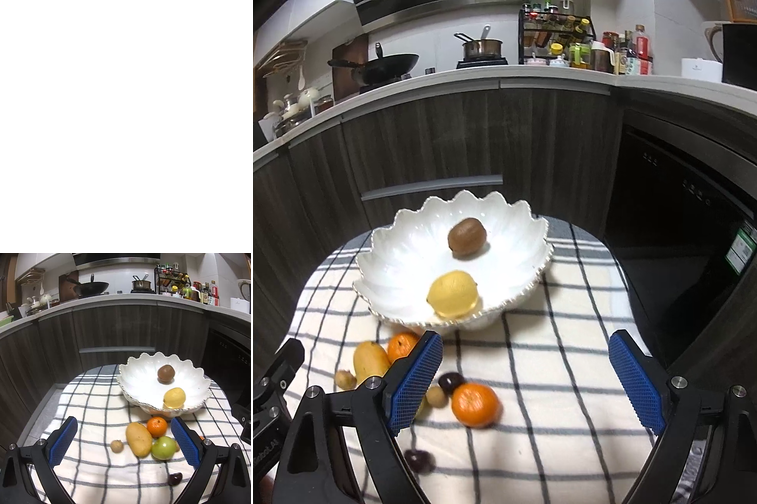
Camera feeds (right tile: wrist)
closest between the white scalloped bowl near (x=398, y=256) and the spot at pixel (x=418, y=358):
the spot at pixel (x=418, y=358)
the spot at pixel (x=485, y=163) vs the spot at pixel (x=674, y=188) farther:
the spot at pixel (x=485, y=163)
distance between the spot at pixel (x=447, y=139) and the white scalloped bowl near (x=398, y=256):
52.7 cm
